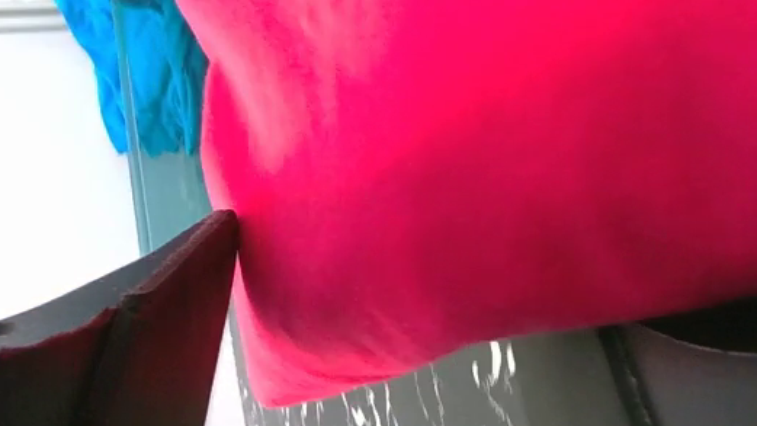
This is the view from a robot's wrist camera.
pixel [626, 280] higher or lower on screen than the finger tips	lower
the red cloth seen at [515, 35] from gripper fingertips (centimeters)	7
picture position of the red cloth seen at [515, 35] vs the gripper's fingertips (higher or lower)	higher
